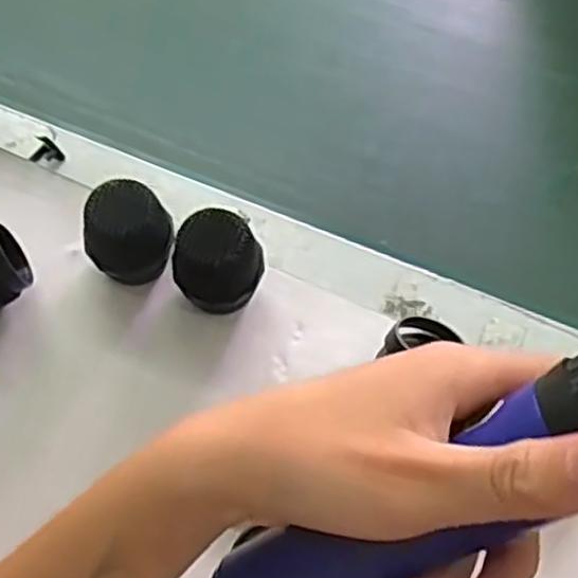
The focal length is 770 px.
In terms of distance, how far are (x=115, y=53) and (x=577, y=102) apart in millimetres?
318

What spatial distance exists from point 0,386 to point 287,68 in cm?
29.3

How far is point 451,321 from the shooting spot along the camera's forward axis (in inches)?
17.21

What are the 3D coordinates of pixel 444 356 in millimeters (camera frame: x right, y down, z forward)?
(50, 22, 254)

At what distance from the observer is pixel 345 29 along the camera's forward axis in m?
0.569

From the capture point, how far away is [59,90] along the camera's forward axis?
1.692 ft

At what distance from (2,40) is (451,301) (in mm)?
359

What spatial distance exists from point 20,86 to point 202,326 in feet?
0.730

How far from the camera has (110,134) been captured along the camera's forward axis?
0.498m

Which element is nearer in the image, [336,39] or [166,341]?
[166,341]

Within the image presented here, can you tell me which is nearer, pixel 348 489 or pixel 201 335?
pixel 348 489

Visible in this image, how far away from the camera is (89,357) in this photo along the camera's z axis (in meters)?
0.422

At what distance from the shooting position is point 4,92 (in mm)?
508

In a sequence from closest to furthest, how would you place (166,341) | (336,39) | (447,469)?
(447,469), (166,341), (336,39)

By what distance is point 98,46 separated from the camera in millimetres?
543

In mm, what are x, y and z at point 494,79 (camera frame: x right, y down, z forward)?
(142, -145, 552)

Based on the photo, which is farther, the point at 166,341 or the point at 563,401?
the point at 166,341

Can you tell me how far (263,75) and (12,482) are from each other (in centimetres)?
31.7

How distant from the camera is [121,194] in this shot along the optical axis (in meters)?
0.398

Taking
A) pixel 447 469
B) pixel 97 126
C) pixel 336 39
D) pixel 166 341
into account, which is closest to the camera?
pixel 447 469

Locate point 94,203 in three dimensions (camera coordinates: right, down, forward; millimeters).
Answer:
(-101, -44, 397)

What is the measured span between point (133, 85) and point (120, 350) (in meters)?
0.202

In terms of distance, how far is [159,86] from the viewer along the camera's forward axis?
1.736 feet
